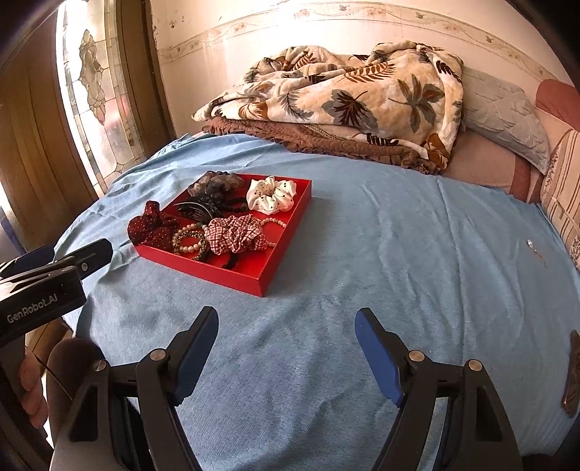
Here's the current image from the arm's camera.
Q1. Between pixel (235, 242) and pixel (388, 339), how far is it in inches? Round it. Return JSON.
A1. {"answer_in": 9}

Q2. i need the depth for pixel (182, 326)
Give it in inches. Round it. Return JSON.
A2. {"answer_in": 9}

Q3. If I'm looking through this camera, how far away is pixel (336, 167) in inches? Round it. Return JSON.
A3. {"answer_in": 20}

Q4. If you stretched a string from pixel (442, 214) straight to pixel (182, 326), how long would it be in inches? Round it. Return JSON.
A4. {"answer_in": 18}

Q5. Checking: how far is pixel (235, 242) from my camera right now in inches? Round it. Return JSON.
A5. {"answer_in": 11}

Q6. Of pixel (351, 415) and pixel (388, 339), which has the smaller depth? Return JSON.
A6. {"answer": "pixel (388, 339)"}

Q7. In terms of distance from the camera, by what margin does pixel (427, 143) exceed pixel (442, 214) in inches? Round it. Return JSON.
A7. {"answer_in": 5}

